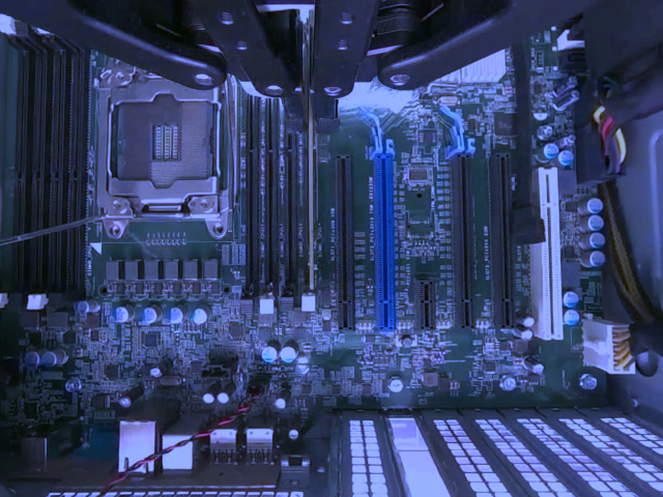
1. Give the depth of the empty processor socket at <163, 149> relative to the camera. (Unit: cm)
Roughly 21.8 centimeters.
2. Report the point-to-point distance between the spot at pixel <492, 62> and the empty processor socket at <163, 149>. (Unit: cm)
approx 18.0 centimeters
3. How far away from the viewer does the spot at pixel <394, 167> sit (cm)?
21.8 centimeters.
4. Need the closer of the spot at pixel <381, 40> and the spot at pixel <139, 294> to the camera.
The spot at pixel <381, 40> is nearer.
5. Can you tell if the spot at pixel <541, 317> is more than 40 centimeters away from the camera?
No.
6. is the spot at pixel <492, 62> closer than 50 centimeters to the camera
Yes.
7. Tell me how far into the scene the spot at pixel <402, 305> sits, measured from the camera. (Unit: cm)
21.5 centimeters or so.
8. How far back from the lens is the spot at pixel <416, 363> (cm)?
Approximately 21.3 centimeters.
